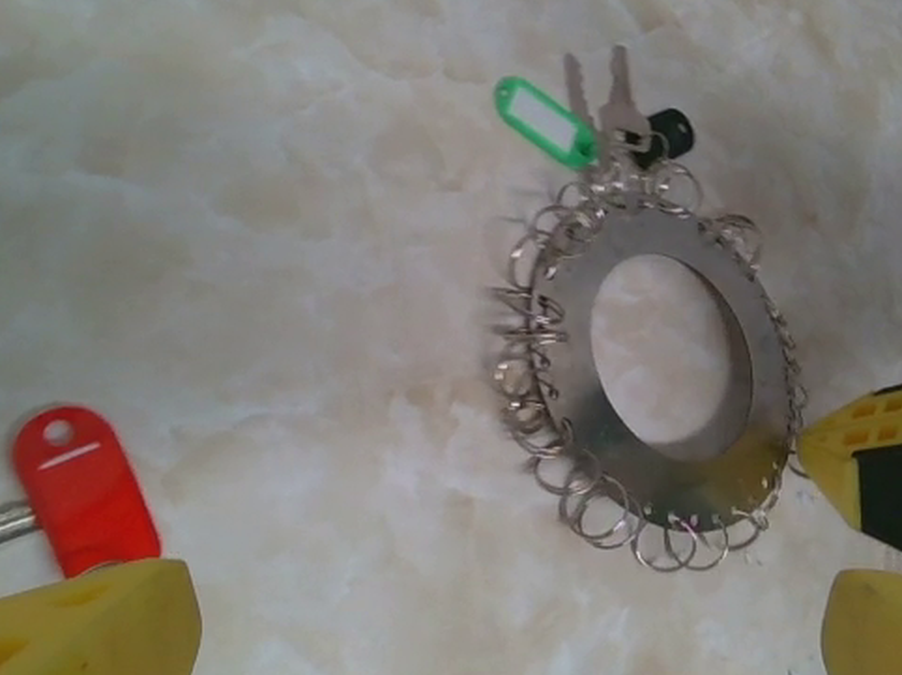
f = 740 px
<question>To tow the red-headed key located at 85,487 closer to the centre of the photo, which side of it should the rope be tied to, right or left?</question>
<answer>Right</answer>
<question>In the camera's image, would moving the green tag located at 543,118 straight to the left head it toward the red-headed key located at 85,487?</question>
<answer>Yes</answer>
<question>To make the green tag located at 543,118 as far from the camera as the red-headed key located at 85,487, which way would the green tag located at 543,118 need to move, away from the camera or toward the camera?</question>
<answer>Toward the camera</answer>
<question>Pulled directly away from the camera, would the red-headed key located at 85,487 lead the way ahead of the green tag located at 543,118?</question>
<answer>No</answer>
